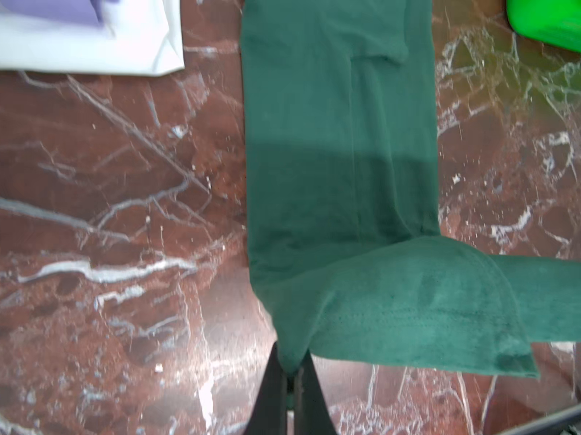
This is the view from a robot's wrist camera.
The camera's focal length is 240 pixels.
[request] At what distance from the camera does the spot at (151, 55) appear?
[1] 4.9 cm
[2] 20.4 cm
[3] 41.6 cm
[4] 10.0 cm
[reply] 2
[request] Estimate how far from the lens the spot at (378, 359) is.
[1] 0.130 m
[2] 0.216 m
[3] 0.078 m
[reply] 1
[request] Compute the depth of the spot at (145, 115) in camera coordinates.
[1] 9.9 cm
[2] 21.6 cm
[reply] 2
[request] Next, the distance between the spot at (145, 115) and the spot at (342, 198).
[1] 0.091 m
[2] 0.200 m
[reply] 2
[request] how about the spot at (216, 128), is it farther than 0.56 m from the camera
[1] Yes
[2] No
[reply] 2
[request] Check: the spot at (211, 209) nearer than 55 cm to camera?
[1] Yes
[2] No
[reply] 1
